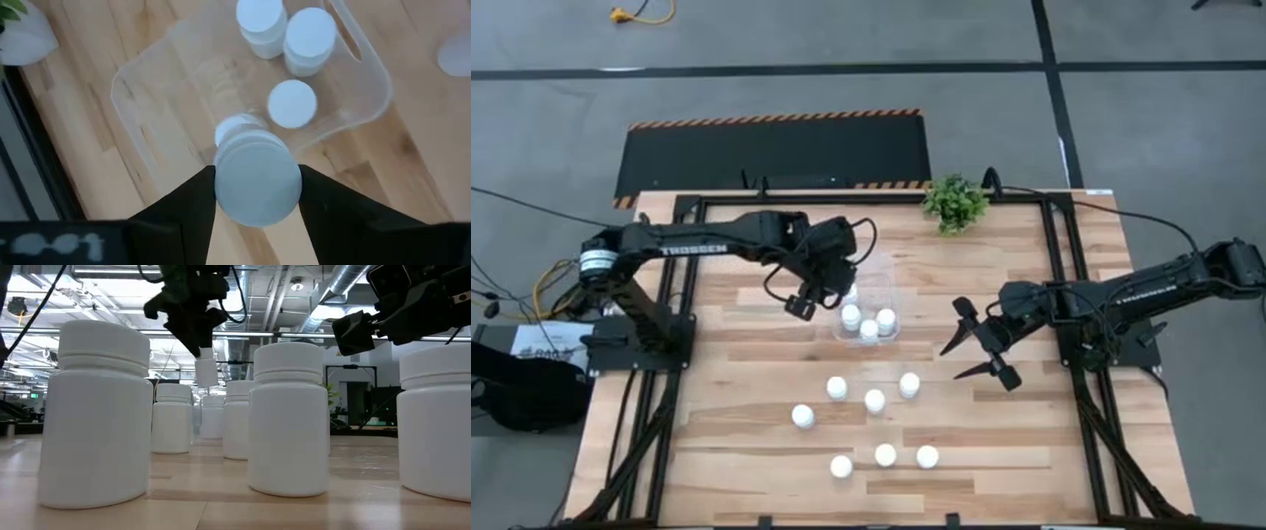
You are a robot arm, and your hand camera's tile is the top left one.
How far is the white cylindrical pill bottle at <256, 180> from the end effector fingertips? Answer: About 16 mm.
